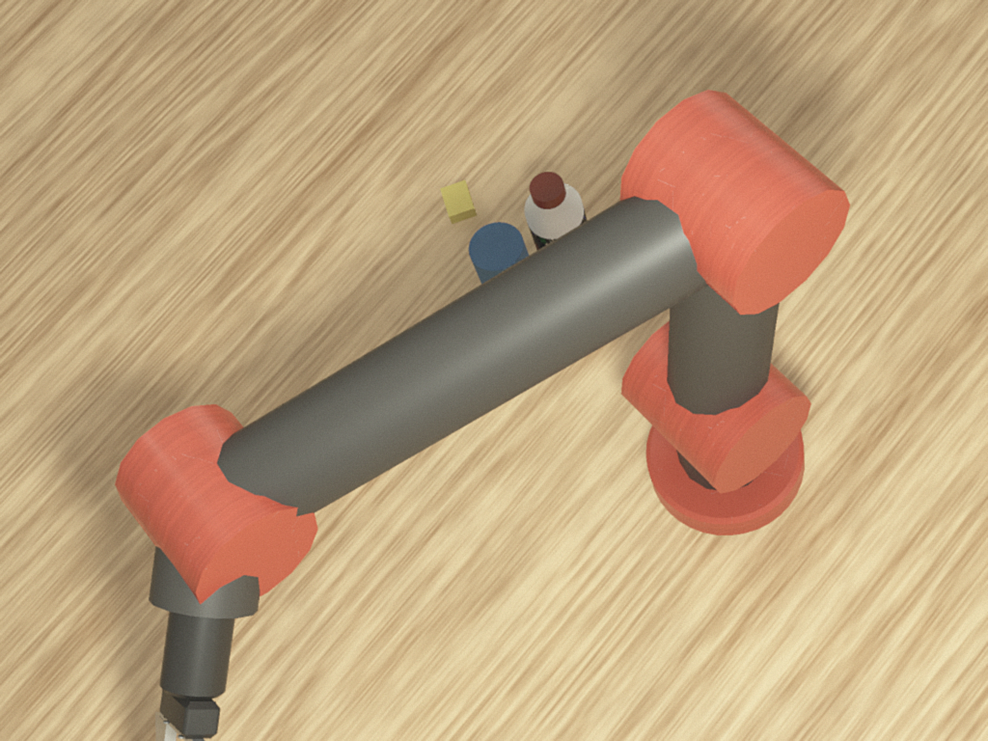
Which is more close to camera, the block near (458, 202) or the spot at (734, 472)?
the spot at (734, 472)
How far does the camera sit from the spot at (658, 490)? In centimeters, please.
around 129 cm
Would the spot at (754, 510) be more than 270 cm from the camera in this shot? (yes/no)
no
depth of the spot at (136, 178)
In centimeters, please.
around 158 cm
how far away is the spot at (521, 36) from the camera in this shot
In centimeters, please.
around 156 cm
how far the spot at (754, 510) from the block near (458, 202)
In centimeters, please.
around 42 cm
Between the spot at (521, 36) and the spot at (294, 560), what's the distance? In centimeters, please.
around 67 cm
